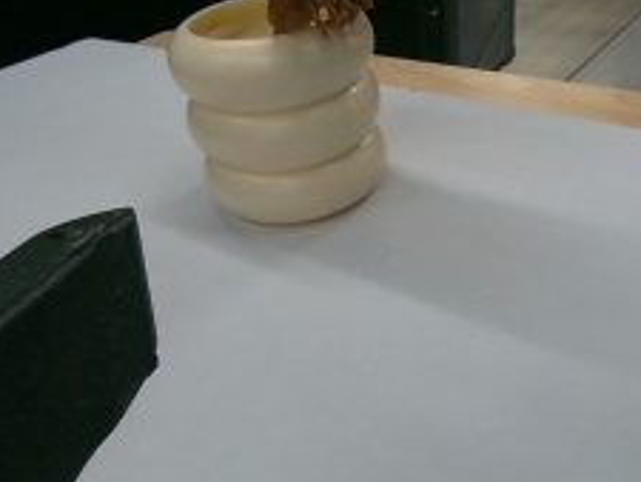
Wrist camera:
> Between the point at (280, 474) and the point at (460, 49), how much farther out is the latter?
59.1 inches
> The point at (186, 9) or the cup at (280, 124): which one is farther away from the camera?
the point at (186, 9)
> Along the viewing direction, how far away is the point at (511, 320)?
10.0 inches
> depth from camera for the point at (158, 266)
13.0 inches
> Give me the depth of the point at (331, 169).
12.7 inches
> Report the depth value at the point at (15, 269).
3.0 inches
> Tell me how far it is between the point at (460, 49) and the cup at (280, 124).
61.1 inches
